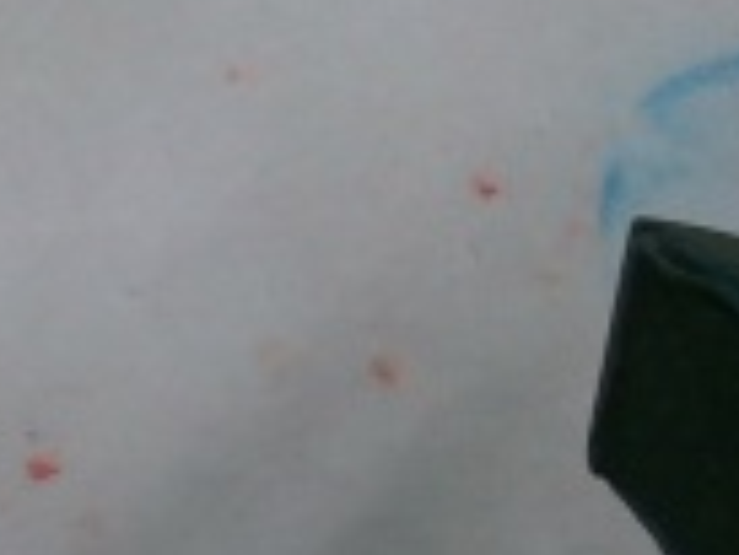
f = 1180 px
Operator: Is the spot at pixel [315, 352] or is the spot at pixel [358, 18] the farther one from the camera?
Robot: the spot at pixel [358, 18]
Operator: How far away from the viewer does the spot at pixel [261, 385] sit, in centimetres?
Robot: approximately 15.2 cm
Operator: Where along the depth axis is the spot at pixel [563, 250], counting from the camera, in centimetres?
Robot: approximately 15.8 cm
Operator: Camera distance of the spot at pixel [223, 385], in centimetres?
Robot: approximately 15.2 cm
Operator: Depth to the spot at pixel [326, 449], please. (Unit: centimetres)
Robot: approximately 14.7 cm
